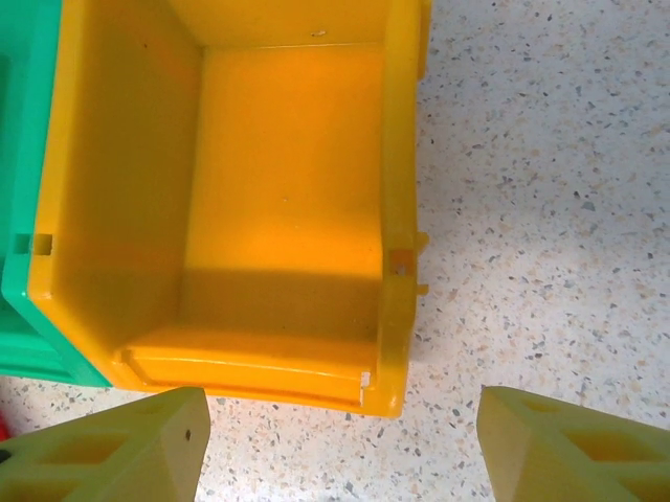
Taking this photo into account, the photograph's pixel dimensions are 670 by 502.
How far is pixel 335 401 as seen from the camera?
0.15 meters

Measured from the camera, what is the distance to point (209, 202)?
0.20 metres

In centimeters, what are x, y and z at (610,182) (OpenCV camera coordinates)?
(12.1, -3.2, 17.8)

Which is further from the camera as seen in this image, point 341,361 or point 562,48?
point 562,48

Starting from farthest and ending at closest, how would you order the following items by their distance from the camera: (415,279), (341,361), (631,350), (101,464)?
(631,350) → (341,361) → (415,279) → (101,464)

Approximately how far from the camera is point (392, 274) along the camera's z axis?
0.12 m

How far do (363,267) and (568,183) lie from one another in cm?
9.9

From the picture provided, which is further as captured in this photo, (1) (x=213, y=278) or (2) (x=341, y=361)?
(1) (x=213, y=278)

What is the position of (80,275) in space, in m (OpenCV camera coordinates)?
(-0.086, 0.007, 0.136)

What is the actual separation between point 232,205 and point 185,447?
0.14 meters

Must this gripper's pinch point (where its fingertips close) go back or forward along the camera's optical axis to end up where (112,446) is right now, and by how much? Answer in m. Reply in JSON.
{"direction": "back", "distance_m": 0.024}

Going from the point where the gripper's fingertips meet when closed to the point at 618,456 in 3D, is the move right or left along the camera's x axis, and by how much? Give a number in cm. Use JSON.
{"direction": "right", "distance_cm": 4.6}

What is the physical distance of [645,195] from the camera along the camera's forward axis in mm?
176

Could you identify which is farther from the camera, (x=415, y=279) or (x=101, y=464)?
(x=415, y=279)

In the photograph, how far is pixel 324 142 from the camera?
19.9 cm

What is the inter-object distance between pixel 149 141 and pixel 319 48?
0.316ft

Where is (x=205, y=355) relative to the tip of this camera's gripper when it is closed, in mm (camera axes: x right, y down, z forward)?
(-50, 2, 58)

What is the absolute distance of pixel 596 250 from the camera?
177 millimetres

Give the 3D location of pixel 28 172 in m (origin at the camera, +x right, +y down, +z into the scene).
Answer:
(-0.101, -0.027, 0.133)

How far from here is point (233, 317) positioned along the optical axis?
197mm

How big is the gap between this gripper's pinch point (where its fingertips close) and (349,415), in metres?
0.10

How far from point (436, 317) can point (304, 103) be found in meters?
0.12

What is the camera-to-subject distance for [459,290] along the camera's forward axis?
0.18 m

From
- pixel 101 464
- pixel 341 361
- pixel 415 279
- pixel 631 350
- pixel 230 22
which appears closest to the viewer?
pixel 101 464

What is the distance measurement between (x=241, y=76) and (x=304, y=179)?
6.5cm

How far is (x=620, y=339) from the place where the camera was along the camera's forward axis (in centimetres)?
17.2

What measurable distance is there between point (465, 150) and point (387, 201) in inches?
3.41
